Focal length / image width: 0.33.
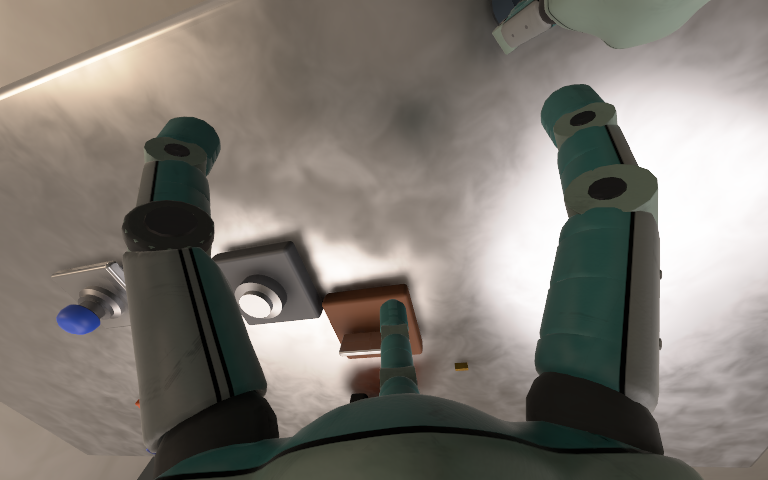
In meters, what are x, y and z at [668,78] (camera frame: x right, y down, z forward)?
(0.255, -0.145, 0.244)

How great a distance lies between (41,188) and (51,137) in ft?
0.313

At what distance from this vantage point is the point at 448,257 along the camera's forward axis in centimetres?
36.7

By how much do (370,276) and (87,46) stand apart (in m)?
1.535

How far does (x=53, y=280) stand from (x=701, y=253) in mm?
977

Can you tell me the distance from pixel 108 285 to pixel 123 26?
115.4 cm

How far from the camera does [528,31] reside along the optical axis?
160 mm

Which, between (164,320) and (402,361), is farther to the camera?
(402,361)

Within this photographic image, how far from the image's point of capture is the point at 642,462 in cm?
3.5

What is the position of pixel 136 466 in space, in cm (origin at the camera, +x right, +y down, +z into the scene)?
(-267.0, 244.4, 294.2)

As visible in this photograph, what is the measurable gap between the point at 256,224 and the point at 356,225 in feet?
0.458

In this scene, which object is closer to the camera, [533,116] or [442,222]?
[533,116]

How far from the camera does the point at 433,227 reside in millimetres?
347

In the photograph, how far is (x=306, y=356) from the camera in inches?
20.29

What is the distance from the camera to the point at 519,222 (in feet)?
1.084

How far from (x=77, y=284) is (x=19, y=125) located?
251mm

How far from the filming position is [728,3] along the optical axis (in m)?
0.216

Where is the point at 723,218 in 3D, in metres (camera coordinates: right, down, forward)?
(0.376, -0.024, 0.302)

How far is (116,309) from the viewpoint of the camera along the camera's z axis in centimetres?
45.9

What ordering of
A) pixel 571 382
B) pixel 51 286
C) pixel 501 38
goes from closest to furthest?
1. pixel 571 382
2. pixel 501 38
3. pixel 51 286

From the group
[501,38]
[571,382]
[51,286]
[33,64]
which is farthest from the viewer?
[33,64]

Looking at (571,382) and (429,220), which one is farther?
(429,220)

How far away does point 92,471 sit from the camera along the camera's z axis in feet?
8.545
